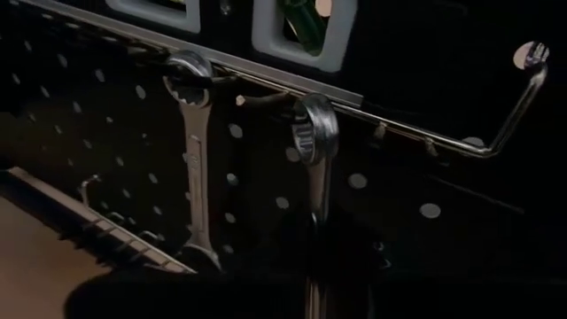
Input: If I'm looking through this camera, how far away is the small silver wrench at 314,151 (centimetres)? No need to be exact.
Output: 8 centimeters
Input: What's the camera's distance to the spot at pixel 52,281 (centimetres)? No need to be exact.
Output: 25 centimeters
Input: What's the as-the-crow-flies distance from the spot at pixel 239,50 to the small silver wrench at 314,151 (centimetres)? No need to be exact.
Output: 5 centimeters
Input: Calculate the distance from the spot at pixel 52,281 to the spot at pixel 451,237. (Unit: centimetres) No need to be exact.
Output: 31 centimeters
